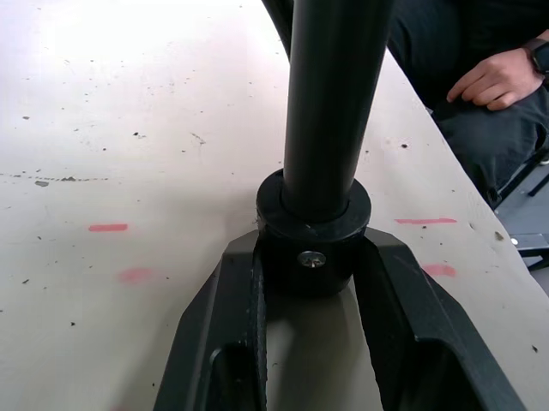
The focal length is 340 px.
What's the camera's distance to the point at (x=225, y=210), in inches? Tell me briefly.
The distance between the lens and the point at (x=225, y=210) is 4.6 inches.
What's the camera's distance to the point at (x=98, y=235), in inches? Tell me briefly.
The distance between the lens and the point at (x=98, y=235) is 4.2 inches.
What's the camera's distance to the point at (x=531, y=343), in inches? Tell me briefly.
The distance between the lens and the point at (x=531, y=343) is 3.7 inches.
